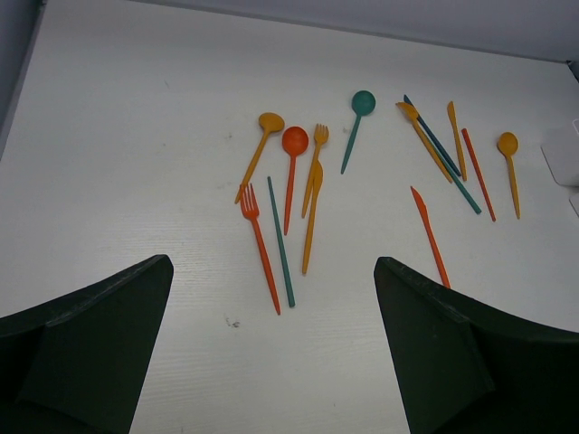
Quick question: the orange fork near (250,208) or the red spoon near (294,140), which is closer to the gripper's fingertips? -> orange fork
Does the slim teal stick near (276,219) need to move down or up in the image so that it reaches the red spoon near (294,140)? -> up
